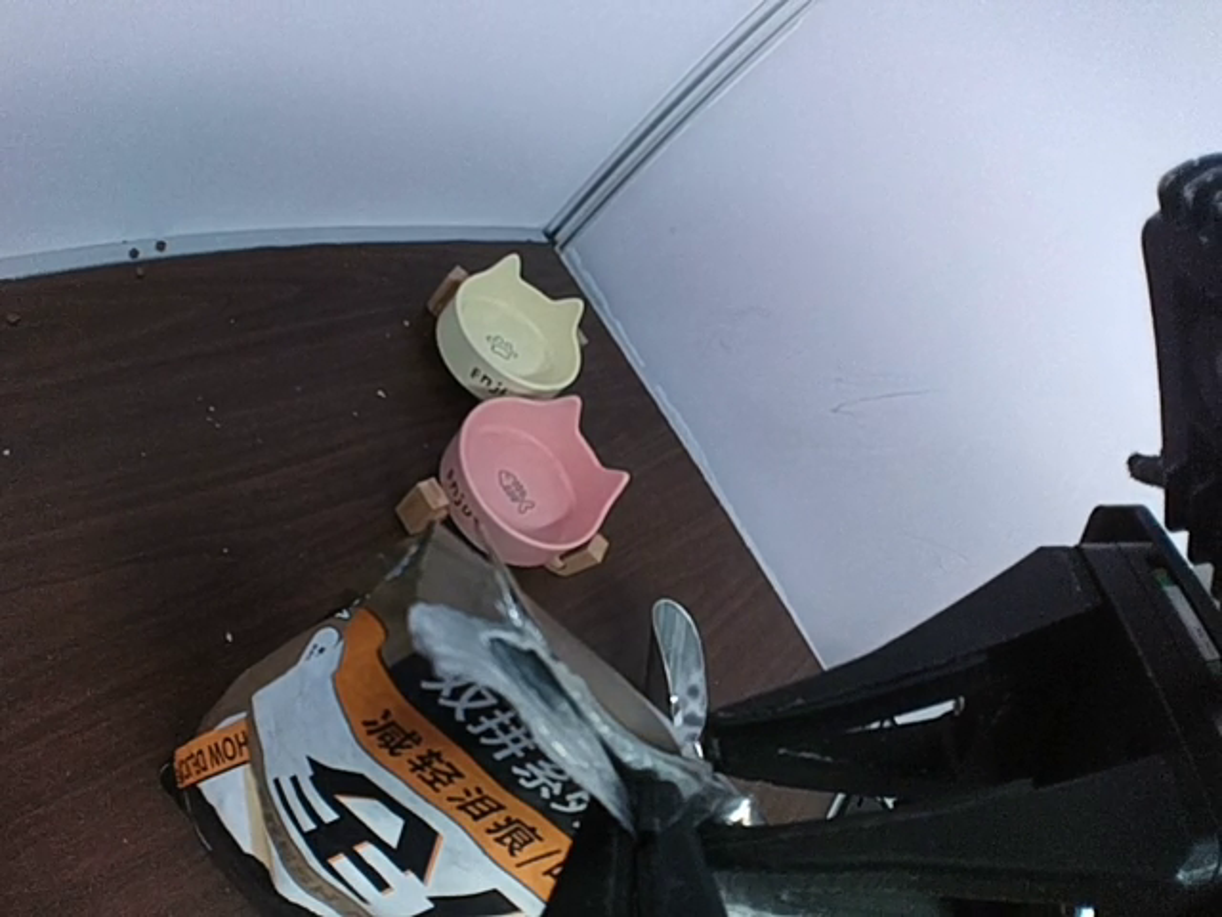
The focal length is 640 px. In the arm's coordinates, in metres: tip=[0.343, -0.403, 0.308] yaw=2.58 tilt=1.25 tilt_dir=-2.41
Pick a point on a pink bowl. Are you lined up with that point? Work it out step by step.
Pink bowl: pixel (527, 486)
Spot straight below the gripper: (506, 836)
Offset right in the image ≈ 0.106 m
Offset up in the image ≈ 0.301 m
Image right, in the arm's axes = (cos(yaw), sin(yaw)) = (cos(2.58), sin(2.58)) = (-0.846, 0.533)
Image up, in the arm's axes = (-sin(yaw), cos(yaw)) = (-0.533, -0.846)
Move = offset right × image right + offset up × image up = 0.106 × (-0.846, 0.533) + 0.301 × (-0.533, -0.846) = (-0.250, -0.198) m
Target = tip + move = (0.343, -0.403) + (-0.250, -0.198) = (0.093, -0.601) m
Distance to move = √((-0.250)² + (-0.198)²) = 0.319 m
Lined up (within 0.02 m)? 0.319 ≥ 0.02, so no
